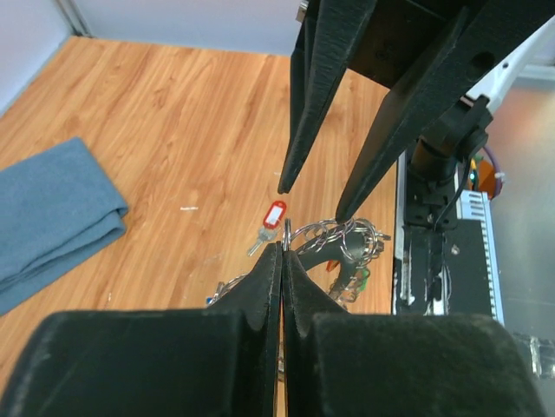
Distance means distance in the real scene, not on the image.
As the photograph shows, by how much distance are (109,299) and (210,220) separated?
0.538 feet

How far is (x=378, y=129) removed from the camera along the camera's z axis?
15.4 cm

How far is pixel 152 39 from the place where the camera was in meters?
0.768

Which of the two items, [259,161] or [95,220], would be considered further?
[259,161]

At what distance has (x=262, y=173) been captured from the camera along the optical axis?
20.70 inches

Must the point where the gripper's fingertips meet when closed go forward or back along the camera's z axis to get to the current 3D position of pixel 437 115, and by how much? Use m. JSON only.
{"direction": "back", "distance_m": 0.023}

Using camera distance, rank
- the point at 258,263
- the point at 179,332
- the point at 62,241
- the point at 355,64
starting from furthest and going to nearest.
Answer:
the point at 62,241
the point at 355,64
the point at 258,263
the point at 179,332

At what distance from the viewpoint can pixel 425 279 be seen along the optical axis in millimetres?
430

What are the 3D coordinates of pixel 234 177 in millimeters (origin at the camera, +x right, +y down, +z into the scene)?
(-74, -52, 523)

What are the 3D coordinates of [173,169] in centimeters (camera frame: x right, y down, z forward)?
(-17.4, -6.6, 53.4)

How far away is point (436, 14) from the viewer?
0.423 ft

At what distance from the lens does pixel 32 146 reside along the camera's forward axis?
571 mm

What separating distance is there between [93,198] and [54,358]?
20.51 inches

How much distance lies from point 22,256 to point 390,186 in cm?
51.9

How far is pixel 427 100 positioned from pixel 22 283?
520 mm

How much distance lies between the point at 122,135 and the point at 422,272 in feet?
1.705

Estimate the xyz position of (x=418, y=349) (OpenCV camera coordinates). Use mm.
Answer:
(13, 13, 32)

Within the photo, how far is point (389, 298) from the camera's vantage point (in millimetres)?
419

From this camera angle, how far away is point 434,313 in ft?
1.338

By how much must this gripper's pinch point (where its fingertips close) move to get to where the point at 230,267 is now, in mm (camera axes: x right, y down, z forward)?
(-69, 55, 298)

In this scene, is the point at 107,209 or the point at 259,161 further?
the point at 259,161

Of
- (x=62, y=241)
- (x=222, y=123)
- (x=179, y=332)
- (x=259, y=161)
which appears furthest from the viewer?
(x=222, y=123)

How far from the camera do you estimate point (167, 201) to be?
505mm

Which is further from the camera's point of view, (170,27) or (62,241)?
(170,27)

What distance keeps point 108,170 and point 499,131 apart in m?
0.642

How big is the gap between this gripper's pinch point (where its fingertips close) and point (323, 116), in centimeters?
6.0

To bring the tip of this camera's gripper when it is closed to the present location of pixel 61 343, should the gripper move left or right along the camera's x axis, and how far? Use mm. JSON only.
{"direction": "left", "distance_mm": 21}
